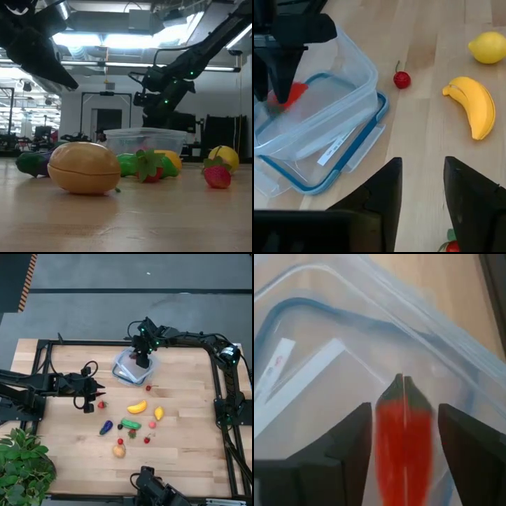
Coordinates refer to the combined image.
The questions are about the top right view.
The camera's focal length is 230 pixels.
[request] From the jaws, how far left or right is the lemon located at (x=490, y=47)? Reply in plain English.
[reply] The horizontal offset in the image from the tool tip to the lemon located at (x=490, y=47) is 109 mm to the right.
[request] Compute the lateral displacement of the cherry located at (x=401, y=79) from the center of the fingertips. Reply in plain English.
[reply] The arm's lateral step to align the jaws with the cherry located at (x=401, y=79) is 15 mm to the left.
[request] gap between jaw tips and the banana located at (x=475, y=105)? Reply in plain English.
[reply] Distance from the claw tips to the banana located at (x=475, y=105) is estimated at 180 mm.
